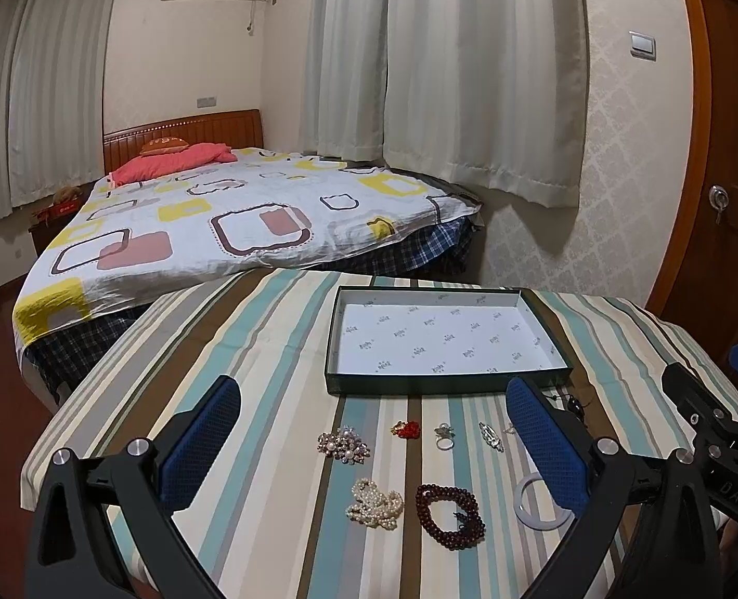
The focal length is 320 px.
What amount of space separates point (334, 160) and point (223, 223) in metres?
1.018

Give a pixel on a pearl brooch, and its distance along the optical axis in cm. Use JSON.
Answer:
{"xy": [344, 445], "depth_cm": 30.4}

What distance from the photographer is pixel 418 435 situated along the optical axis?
12.83 inches

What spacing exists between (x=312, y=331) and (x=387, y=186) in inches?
32.53

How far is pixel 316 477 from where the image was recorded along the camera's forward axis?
0.917ft

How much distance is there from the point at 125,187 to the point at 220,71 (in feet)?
4.644

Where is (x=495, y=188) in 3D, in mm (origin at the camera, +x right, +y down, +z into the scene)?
(453, -395, 1038)

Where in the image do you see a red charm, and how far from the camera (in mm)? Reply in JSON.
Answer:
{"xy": [406, 428], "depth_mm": 328}

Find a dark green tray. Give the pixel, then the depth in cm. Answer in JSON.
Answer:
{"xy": [441, 384], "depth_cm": 36.8}

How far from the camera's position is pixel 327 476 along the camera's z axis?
0.282 metres

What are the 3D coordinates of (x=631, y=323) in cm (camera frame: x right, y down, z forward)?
(54.9, 5.7, 50.5)

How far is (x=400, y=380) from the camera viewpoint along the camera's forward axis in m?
0.364

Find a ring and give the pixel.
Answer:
(444, 436)

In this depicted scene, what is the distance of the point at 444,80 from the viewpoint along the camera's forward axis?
36.16 inches

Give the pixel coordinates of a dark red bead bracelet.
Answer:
[449,515]

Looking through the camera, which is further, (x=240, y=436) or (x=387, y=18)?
(x=387, y=18)

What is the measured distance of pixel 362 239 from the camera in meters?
0.886

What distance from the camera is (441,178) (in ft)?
3.672

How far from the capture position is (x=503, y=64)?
0.791m

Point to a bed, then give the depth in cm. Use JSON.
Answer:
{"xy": [218, 224], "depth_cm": 76.6}

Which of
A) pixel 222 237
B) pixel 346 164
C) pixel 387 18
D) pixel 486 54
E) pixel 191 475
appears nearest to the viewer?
pixel 191 475

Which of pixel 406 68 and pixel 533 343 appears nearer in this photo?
pixel 533 343

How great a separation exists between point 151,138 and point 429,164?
7.158ft
